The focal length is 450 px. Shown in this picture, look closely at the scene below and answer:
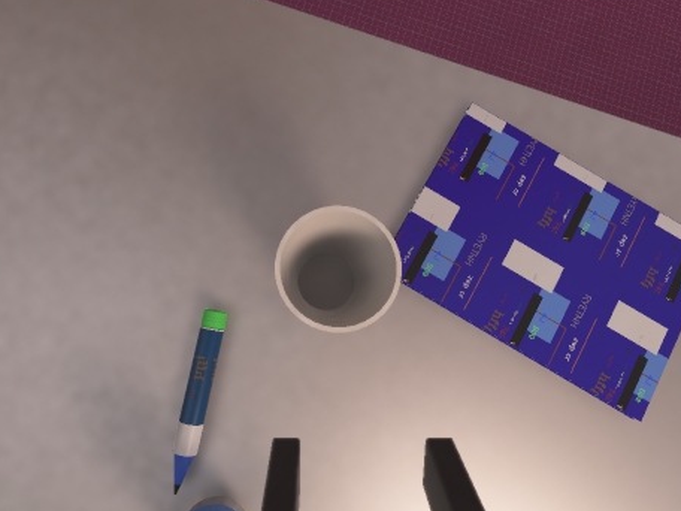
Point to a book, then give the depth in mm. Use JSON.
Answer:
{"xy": [553, 260], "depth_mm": 386}

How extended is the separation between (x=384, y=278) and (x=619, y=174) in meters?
0.269

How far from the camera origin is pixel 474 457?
0.367 metres

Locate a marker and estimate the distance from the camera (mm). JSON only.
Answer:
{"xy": [197, 393], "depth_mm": 335}

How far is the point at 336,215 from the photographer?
0.910ft

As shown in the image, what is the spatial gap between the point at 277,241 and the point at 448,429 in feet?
0.681

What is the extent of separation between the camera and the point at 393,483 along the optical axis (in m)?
0.358

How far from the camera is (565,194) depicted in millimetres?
395

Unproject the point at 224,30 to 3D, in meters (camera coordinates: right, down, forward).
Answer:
(-0.102, -0.198, 0.394)

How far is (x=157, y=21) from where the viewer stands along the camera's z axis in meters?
0.389

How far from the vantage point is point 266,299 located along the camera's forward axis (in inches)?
14.45

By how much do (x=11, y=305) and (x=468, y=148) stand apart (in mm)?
394

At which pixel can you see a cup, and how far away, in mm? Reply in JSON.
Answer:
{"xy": [338, 269], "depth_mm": 372}

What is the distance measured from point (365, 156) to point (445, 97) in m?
0.092

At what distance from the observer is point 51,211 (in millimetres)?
359

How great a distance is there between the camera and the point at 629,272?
1.285 ft

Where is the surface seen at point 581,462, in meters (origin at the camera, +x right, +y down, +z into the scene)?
(0.197, 0.169, 0.375)
